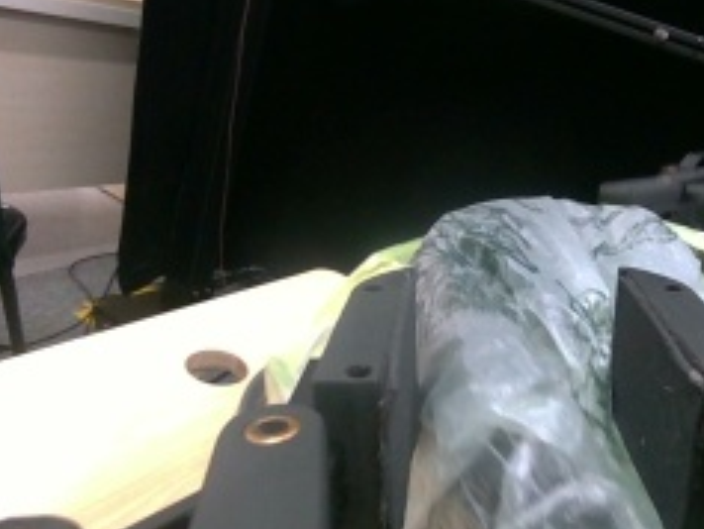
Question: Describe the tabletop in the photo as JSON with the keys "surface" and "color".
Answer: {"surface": "table", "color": "light wood"}

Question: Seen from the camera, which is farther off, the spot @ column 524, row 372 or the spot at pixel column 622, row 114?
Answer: spot at pixel column 622, row 114

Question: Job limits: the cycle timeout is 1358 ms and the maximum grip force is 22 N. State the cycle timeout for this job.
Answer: 1358 ms

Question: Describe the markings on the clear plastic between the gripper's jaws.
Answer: Dark green, thin, streaky lines

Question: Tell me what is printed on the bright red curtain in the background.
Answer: The curtain is black, with no visible print.

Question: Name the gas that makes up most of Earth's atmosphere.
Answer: Nitrogen

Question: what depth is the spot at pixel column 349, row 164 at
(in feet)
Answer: 5.1

